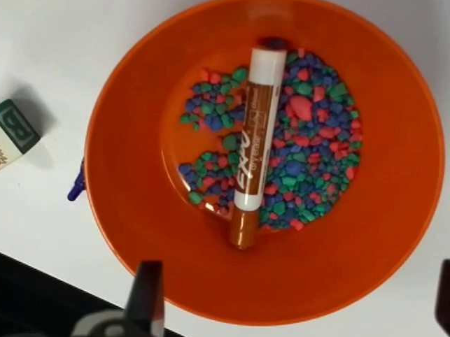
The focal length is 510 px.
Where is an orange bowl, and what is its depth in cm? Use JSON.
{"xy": [279, 283], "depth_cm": 30.9}
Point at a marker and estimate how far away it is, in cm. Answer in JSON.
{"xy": [267, 57], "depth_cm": 26.3}
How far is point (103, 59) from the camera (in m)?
0.296
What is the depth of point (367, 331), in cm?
37.2
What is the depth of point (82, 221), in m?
0.347
